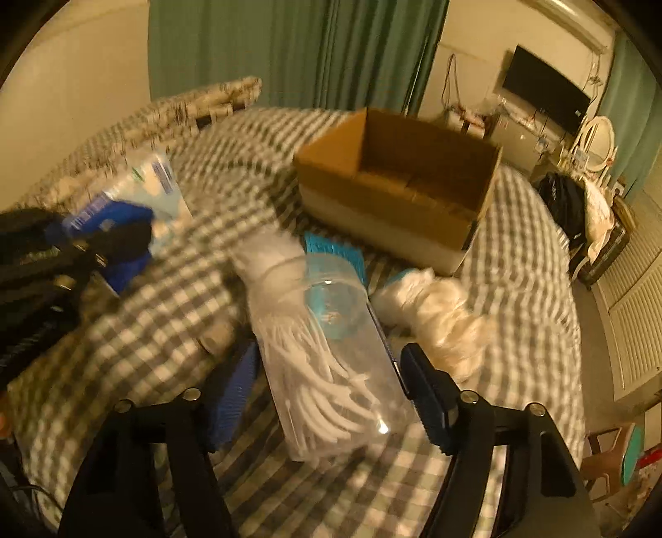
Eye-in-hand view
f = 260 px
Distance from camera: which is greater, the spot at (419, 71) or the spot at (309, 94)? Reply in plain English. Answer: the spot at (309, 94)
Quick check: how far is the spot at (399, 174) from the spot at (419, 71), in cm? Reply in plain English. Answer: 189.2 centimeters or so.
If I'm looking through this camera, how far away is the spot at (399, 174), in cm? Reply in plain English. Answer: It's 39.4 centimeters away.
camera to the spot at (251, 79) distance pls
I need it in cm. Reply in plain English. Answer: Estimated at 46.2 centimeters.
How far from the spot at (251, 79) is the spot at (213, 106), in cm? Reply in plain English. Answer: That's roughly 11.5 centimeters.
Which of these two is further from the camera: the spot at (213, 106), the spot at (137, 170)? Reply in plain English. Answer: That would be the spot at (213, 106).
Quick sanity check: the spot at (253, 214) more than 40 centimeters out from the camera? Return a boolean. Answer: false
